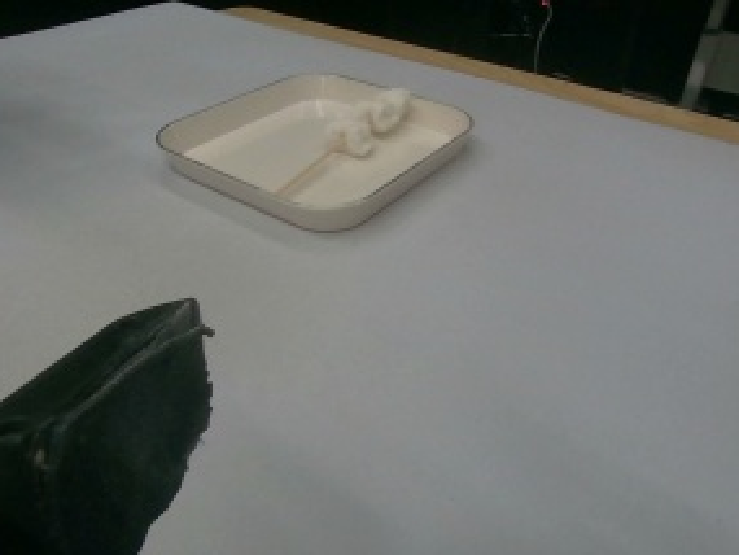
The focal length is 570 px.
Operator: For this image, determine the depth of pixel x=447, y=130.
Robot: 0.365 m
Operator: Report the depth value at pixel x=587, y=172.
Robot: 0.331 m
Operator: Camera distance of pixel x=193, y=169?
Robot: 0.316 m
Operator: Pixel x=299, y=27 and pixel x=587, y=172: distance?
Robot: 0.434 m
